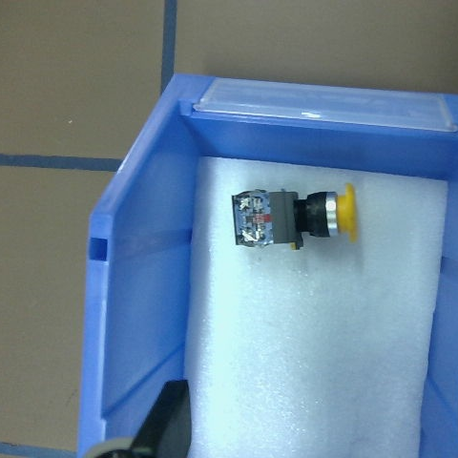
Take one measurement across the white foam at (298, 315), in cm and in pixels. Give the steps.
Real span ≈ 16.6 cm
Opposite edges: (191, 306), (430, 327)
Span in pixels = sqrt((430 - 191)^2 + (327 - 306)^2) = 240 px
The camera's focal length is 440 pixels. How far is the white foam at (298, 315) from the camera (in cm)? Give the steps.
Distance = focal length * real span / span in pixels = 440 * 16.6 / 240 = 30.4 cm
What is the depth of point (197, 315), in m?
0.313
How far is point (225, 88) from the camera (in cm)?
28.4
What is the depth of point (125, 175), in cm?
22.7
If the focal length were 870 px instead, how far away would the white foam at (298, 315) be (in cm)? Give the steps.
Distance = focal length * real span / span in pixels = 870 * 16.6 / 240 = 60.2 cm
